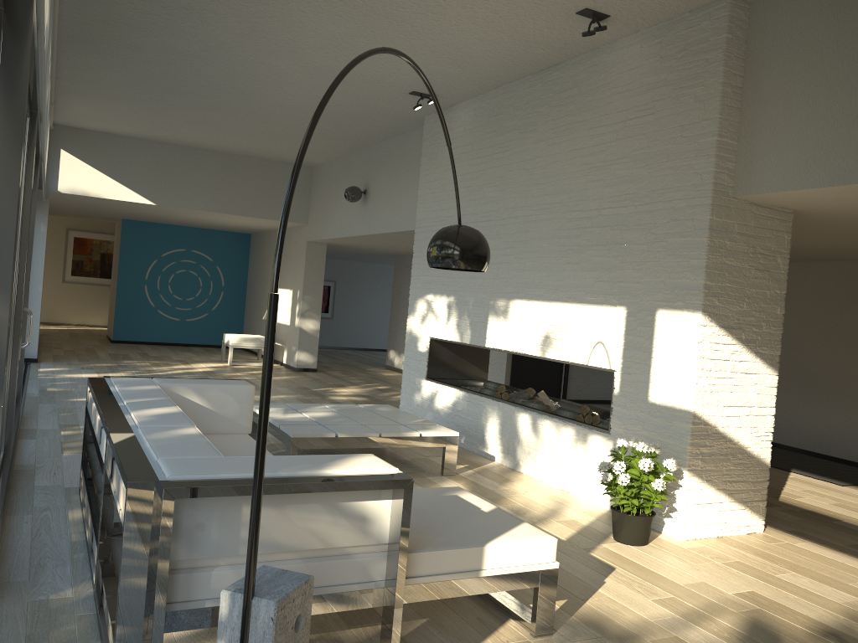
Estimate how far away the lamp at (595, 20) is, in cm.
456.3
